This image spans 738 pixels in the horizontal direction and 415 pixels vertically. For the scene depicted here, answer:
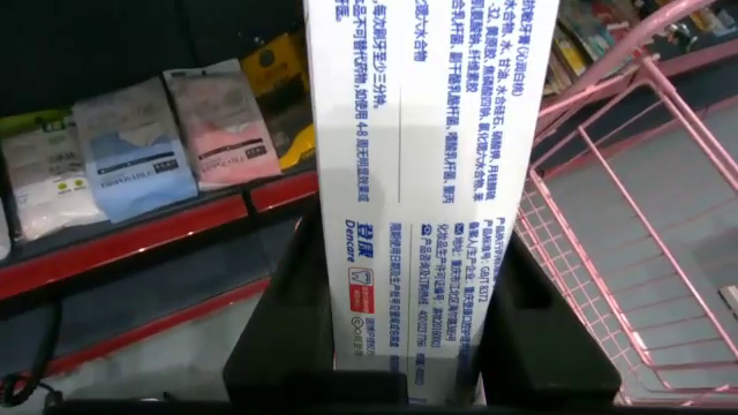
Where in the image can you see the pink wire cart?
(652, 219)

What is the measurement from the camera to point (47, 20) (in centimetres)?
49.4

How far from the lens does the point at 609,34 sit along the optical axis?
86.9cm

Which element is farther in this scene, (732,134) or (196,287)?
(732,134)

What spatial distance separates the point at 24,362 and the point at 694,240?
197.2 cm

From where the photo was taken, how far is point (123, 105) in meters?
0.545

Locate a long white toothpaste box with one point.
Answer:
[427, 150]

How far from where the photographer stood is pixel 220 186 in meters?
0.543

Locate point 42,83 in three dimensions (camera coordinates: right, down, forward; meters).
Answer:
(-0.481, -0.192, 0.554)

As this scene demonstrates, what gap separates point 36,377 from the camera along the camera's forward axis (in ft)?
2.589

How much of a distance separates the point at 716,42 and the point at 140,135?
124.0 cm

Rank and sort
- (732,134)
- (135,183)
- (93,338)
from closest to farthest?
(135,183)
(93,338)
(732,134)

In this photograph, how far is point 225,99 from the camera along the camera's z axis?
1.895 feet

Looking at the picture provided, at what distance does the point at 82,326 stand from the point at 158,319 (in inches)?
6.07

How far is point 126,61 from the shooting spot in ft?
1.891

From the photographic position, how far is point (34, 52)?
51.8 centimetres

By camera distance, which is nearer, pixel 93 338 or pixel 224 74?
pixel 224 74

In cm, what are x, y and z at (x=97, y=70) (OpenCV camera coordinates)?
(-41.1, -21.7, 56.9)

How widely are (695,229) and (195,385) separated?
1.691 metres
